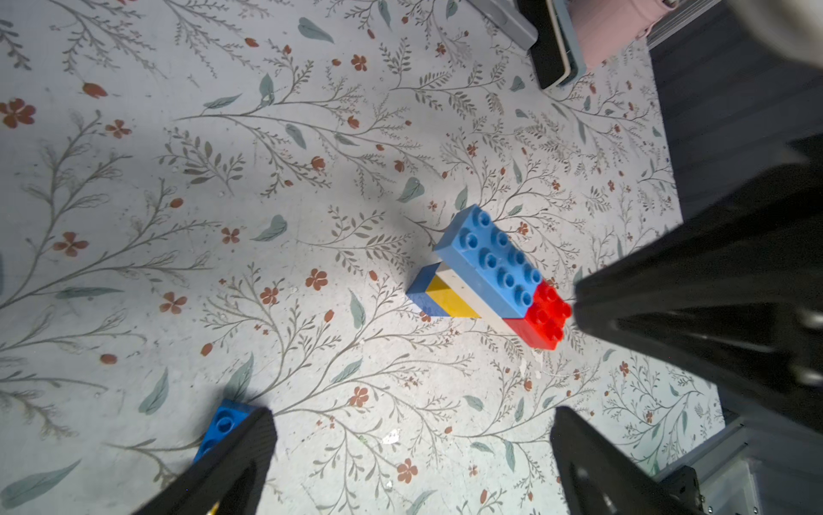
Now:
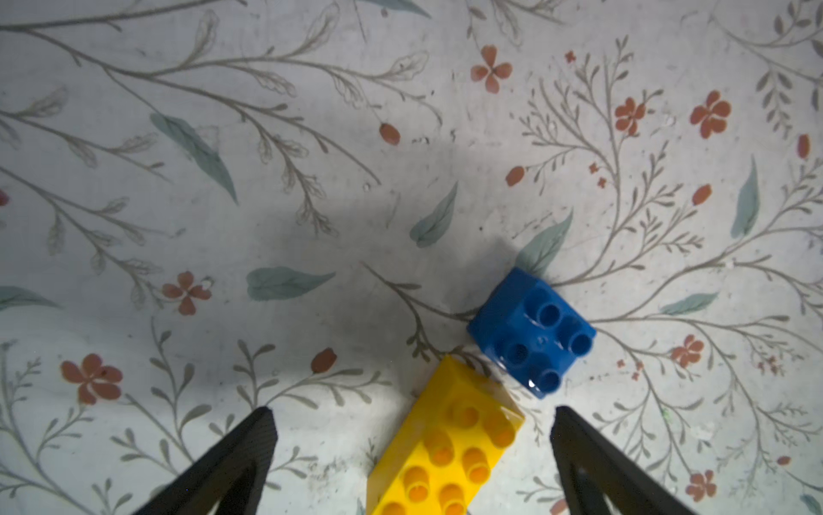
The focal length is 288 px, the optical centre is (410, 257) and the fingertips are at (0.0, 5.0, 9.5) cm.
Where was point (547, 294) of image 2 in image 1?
[232, 419]
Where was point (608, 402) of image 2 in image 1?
[320, 450]
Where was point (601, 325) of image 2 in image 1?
[296, 406]
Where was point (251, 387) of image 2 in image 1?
out of view
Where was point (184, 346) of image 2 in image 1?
out of view
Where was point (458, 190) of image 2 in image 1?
[168, 372]
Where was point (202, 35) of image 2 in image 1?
out of view
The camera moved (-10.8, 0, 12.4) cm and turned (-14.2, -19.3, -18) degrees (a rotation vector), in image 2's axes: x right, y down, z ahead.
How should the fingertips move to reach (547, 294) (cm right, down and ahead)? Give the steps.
Same point in image 1: (232, 419)
Lens distortion: small
Without the rotation = (232, 419) rotated by (14.2, 19.3, 18) degrees = (332, 285)
Disparity in x = 332 − 547 = -215 px
Pixels from centre = 332 − 410 = -78 px
Depth = (focal length × move right − pixels from centre × move ahead) ÷ disparity = (288 × (-10.8) − (-78) × 12.4) ÷ (-215) = (-3110.4 − (-967.2)) ÷ (-215) = -2143.2 ÷ (-215) = 10.0 cm
Right of the camera = (x − centre x) × depth ÷ focal length = (547 − 410) × 10.0 ÷ 288 = 4.8 cm
Down from the camera = (y − centre y) × depth ÷ focal length = (294 − 257) × 10.0 ÷ 288 = 1.3 cm
From the fingertips = (right, down, depth) − fingertips = (4.8, 1.3, 10.0) − (0.0, 5.0, 9.5) = (4.8, -3.7, 0.5) cm
Between the fingers? no
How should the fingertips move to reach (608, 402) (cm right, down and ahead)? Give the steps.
Same point in image 1: (320, 450)
Lens distortion: small
Without the rotation = (320, 450) rotated by (14.2, 19.3, 18) degrees = (387, 336)
Disparity in x = 387 − 608 = -221 px
Pixels from centre = 387 − 410 = -23 px
Depth = (focal length × move right − pixels from centre × move ahead) ÷ disparity = (288 × (-10.8) − (-23) × 12.4) ÷ (-221) = (-3110.4 − (-285.2)) ÷ (-221) = -2825.2 ÷ (-221) = 12.8 cm
Right of the camera ≈ 8.8 cm
Down from the camera ≈ 6.0 cm
From the fingertips = (right, down, depth) − fingertips = (8.8, 6.0, 12.8) − (0.0, 5.0, 9.5) = (8.8, 1.0, 3.3) cm
Between the fingers? no
